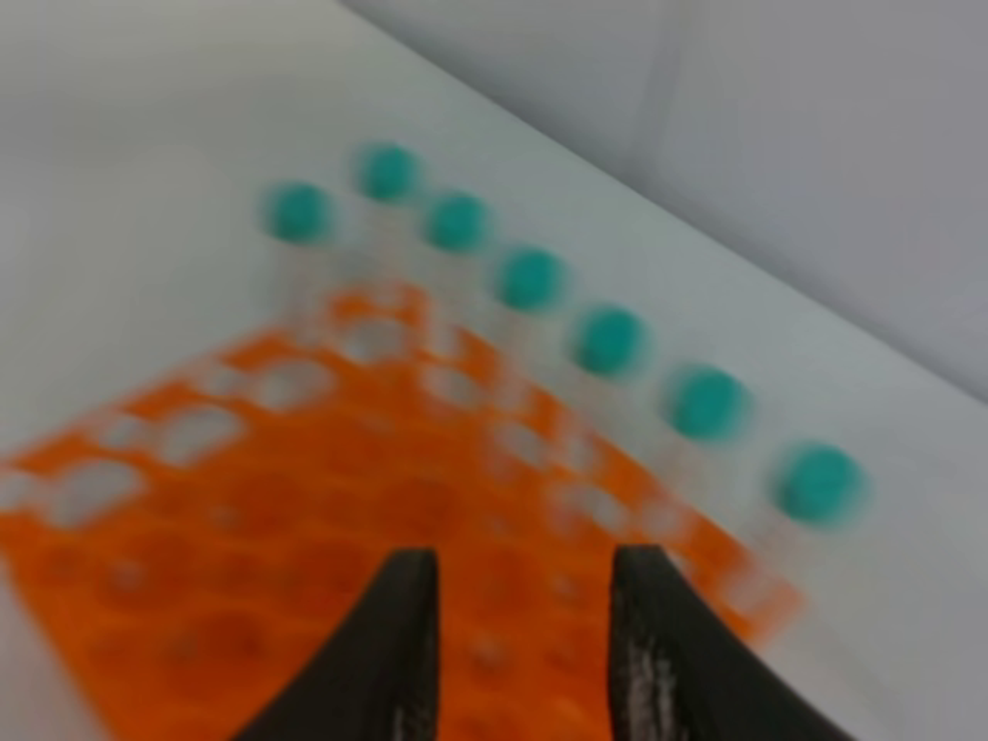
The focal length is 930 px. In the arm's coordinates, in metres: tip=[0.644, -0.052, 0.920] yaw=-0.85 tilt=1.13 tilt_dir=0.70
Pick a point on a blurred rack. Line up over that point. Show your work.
Blurred rack: at (311, 527)
Going straight down, the gripper lands: below the image
Offset right in the image: about -0.057 m
Offset up in the image: about 0.117 m
Image right, in the arm's axes = (cos(yaw), sin(yaw)) = (cos(-0.85), sin(-0.85)) = (0.660, -0.751)
Image up, in the arm's axes = (-sin(yaw), cos(yaw)) = (0.751, 0.660)
Move = offset right * image right + offset up * image up = -0.057 * (0.660, -0.751) + 0.117 * (0.751, 0.660) = (0.050, 0.120) m
Goal = tip + move = (0.644, -0.052) + (0.050, 0.120) = (0.694, 0.068) m
Distance to move = sqrt(0.050^2 + 0.120^2) = 0.130 m
Already lined up (within 0.02 m)? 0.130 >= 0.02, so no
